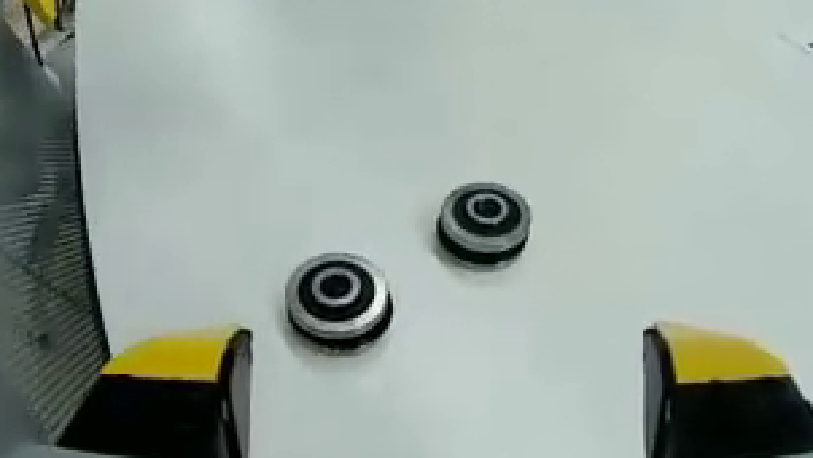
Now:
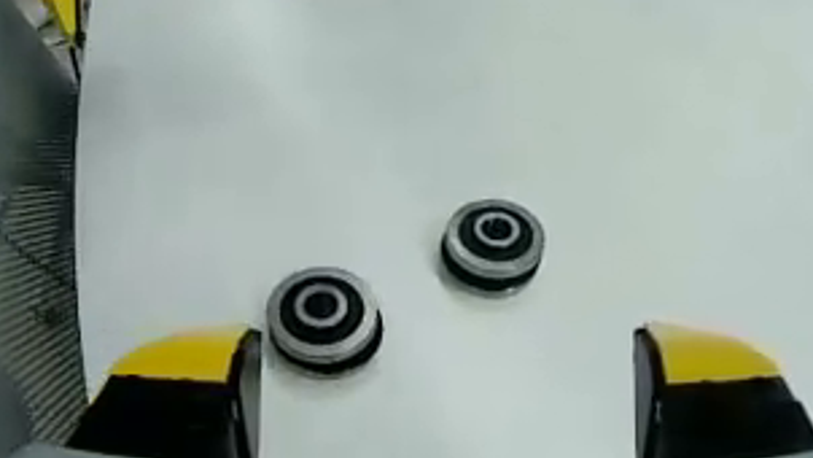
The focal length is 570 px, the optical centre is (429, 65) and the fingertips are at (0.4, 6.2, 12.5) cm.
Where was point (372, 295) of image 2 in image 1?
[381, 275]
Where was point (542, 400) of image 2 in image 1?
[539, 360]
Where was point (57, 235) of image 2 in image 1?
[53, 248]
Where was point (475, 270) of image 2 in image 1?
[469, 246]
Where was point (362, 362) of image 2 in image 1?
[374, 337]
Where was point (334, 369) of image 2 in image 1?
[349, 345]
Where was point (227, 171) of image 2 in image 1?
[224, 171]
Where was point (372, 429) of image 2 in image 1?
[377, 409]
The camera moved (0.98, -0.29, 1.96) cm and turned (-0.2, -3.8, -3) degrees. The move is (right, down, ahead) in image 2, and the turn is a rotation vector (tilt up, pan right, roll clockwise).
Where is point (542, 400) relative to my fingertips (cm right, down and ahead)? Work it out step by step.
Same point in image 1: (539, 360)
Lens distortion: too large to triangulate
Depth ≈ 17.9 cm
Right of the camera ≈ 4.1 cm
Down from the camera ≈ 12.2 cm
Offset = (right, down, depth) - fingertips = (4.1, 12.2, 17.9) - (0.4, 6.2, 12.5) = (3.7, 6.0, 5.4) cm
Between the fingers? no
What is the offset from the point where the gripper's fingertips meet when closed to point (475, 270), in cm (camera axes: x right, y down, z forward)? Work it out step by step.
Same point in image 1: (469, 246)
Lens distortion: too large to triangulate
Depth ≈ 21.6 cm
Right of the camera ≈ 1.8 cm
Down from the camera ≈ 8.2 cm
Offset = (right, down, depth) - fingertips = (1.8, 8.2, 21.6) - (0.4, 6.2, 12.5) = (1.4, 2.0, 9.1) cm
Between the fingers? no
